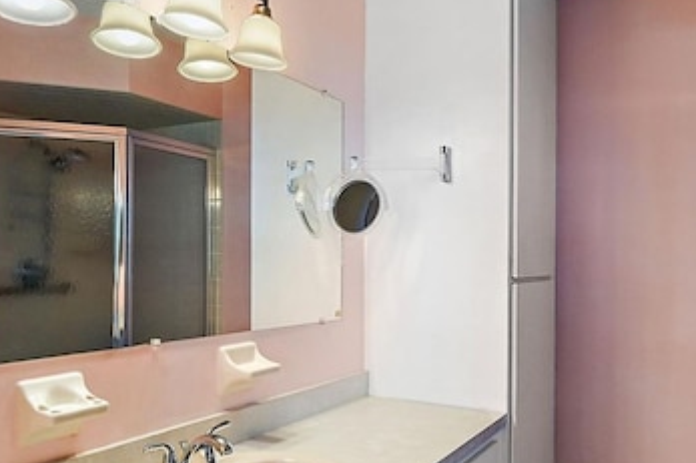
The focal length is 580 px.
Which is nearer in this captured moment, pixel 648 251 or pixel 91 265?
pixel 91 265

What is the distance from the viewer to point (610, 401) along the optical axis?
2.28 metres

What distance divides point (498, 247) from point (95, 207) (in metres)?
1.18

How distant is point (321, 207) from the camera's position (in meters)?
1.99

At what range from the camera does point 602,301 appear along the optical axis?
2314mm

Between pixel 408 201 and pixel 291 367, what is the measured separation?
70 cm

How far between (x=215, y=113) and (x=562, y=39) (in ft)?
5.29

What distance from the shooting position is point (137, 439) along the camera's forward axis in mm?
1396

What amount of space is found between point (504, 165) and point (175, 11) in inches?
41.9

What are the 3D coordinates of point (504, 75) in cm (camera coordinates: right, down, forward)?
(53, -52, 190)

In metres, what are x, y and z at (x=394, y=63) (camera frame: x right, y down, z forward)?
(0.18, -0.61, 2.15)

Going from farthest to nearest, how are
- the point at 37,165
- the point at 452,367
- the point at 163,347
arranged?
1. the point at 452,367
2. the point at 163,347
3. the point at 37,165

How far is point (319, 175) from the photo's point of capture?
2.01 m

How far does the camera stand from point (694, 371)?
2120 mm

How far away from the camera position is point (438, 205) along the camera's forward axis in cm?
203

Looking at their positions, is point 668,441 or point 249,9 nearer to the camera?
point 249,9

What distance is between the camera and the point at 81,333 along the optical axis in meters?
1.33

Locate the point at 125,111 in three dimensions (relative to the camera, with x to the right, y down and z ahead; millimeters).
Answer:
(-492, -271, 1421)

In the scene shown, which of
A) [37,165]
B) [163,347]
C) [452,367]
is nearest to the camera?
[37,165]

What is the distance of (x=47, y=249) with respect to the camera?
1291 millimetres

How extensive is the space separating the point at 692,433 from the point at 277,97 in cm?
199

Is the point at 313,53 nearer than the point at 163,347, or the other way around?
the point at 163,347

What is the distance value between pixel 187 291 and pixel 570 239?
159cm
